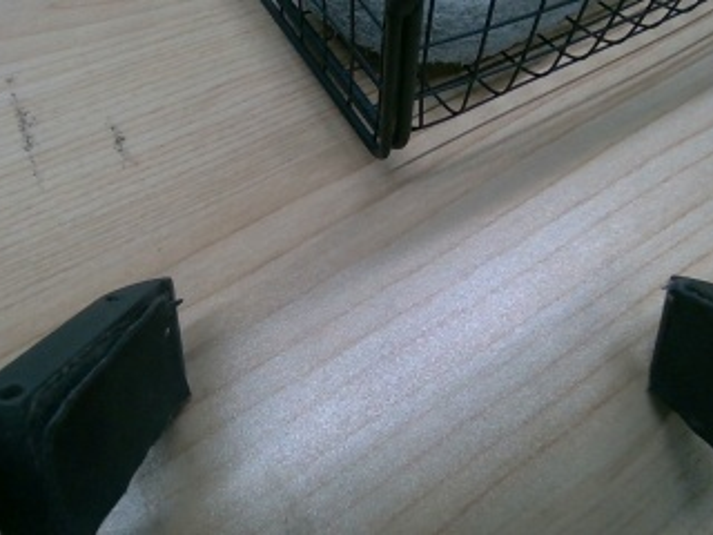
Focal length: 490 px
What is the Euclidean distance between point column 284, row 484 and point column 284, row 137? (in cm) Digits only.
8.4

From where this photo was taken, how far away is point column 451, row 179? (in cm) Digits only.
12.0

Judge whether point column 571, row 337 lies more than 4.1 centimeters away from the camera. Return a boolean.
True

